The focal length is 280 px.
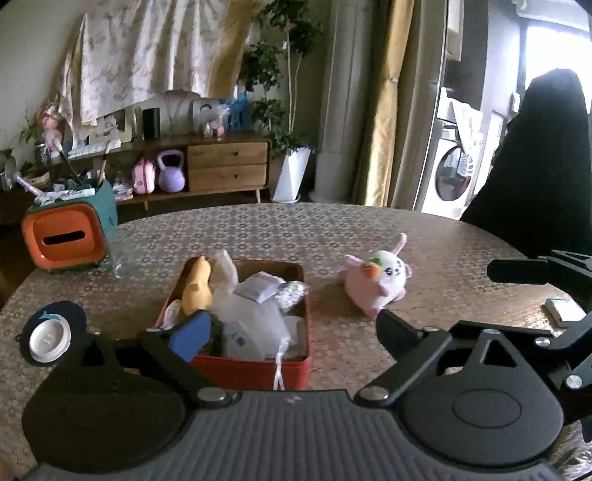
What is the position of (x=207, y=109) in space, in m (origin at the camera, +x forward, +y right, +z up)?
(1.679, -0.596, 0.948)

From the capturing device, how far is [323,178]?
6.397 ft

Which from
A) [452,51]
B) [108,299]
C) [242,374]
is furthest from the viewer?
[452,51]

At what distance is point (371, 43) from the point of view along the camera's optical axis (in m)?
1.39

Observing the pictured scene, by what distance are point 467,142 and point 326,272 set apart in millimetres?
1962

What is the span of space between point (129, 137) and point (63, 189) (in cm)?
141.3

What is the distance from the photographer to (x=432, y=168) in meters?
1.75

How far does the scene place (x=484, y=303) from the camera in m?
0.46

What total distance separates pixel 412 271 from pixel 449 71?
8.061ft

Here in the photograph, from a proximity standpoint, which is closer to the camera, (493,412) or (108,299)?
(493,412)

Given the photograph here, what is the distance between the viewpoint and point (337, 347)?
364mm

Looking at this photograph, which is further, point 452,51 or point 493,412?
point 452,51

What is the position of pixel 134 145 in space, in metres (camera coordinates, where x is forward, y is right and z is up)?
(1.446, -0.998, 0.635)

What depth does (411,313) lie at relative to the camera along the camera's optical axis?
16.95 inches

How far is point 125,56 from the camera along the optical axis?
1177mm

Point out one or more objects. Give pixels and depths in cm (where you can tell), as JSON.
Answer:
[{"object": "red box", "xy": [255, 372], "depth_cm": 26.6}, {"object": "clear glass", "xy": [123, 259]}, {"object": "dark coaster", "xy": [50, 339]}, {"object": "white cord", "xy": [279, 366]}, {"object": "small booklet", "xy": [562, 309]}, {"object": "worktop", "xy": [333, 229], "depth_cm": 66.2}]

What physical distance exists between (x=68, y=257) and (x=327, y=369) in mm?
501

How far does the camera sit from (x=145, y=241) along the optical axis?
54.9 centimetres
